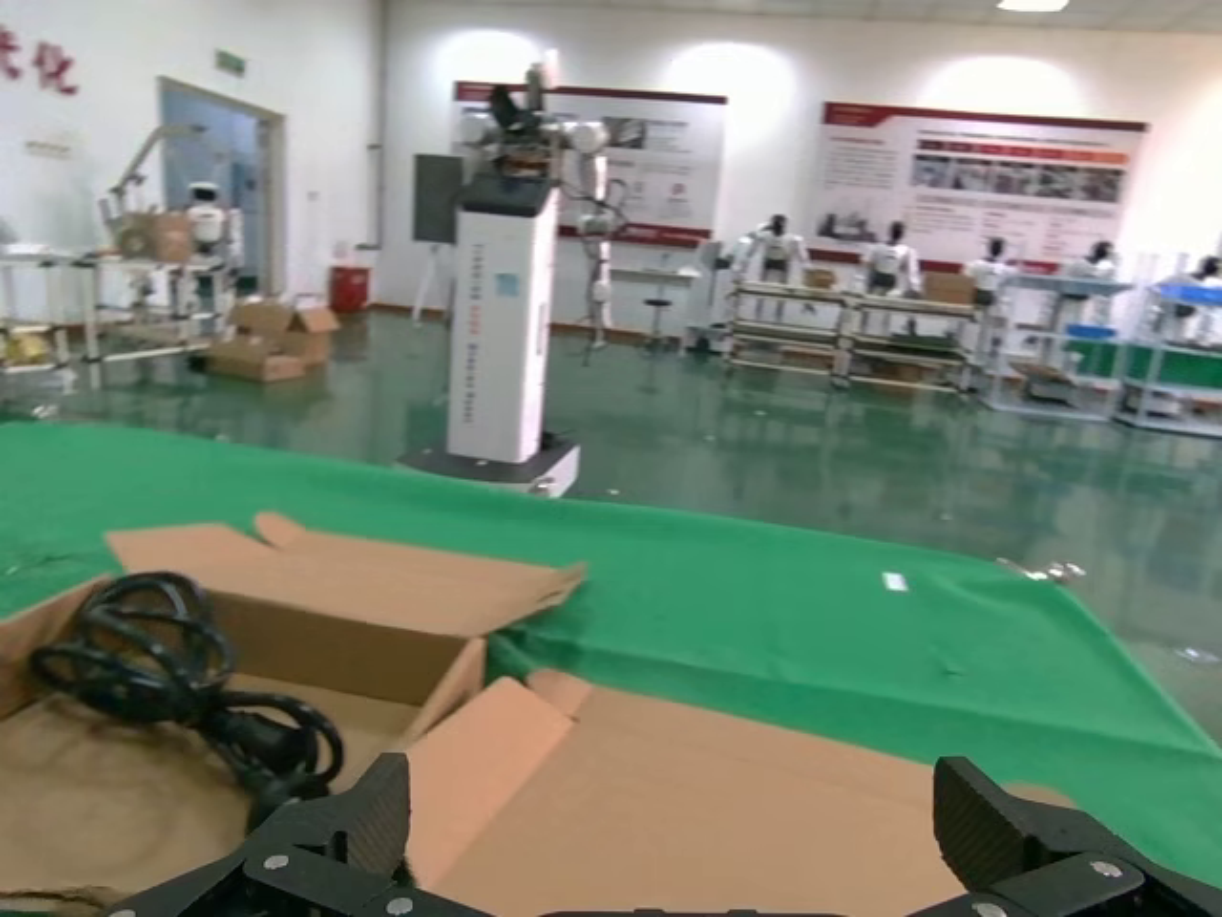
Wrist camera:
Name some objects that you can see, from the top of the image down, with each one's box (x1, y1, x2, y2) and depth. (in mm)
- green exit sign: [216, 50, 246, 76]; 5579 mm
- white humanoid robot: [403, 65, 626, 497]; 2572 mm
- wall poster board: [454, 82, 727, 246]; 6523 mm
- wall poster board: [810, 103, 1148, 271]; 6160 mm
- white humanoid robot: [733, 214, 810, 323]; 6428 mm
- white humanoid robot: [859, 222, 924, 334]; 6309 mm
- white humanoid robot: [962, 239, 1018, 367]; 6037 mm
- white humanoid robot: [1050, 241, 1119, 332]; 6107 mm
- red bin: [330, 266, 370, 313]; 6942 mm
- brown cardboard box: [804, 267, 836, 290]; 6423 mm
- brown cardboard box: [924, 271, 974, 306]; 6162 mm
- metal workbench: [1117, 285, 1222, 437]; 5376 mm
- black stool: [643, 298, 672, 353]; 6851 mm
- brown cardboard box: [0, 518, 580, 892]; 445 mm
- black coiled cable: [31, 573, 344, 829]; 363 mm
- brown cardboard box: [409, 672, 962, 917]; 363 mm

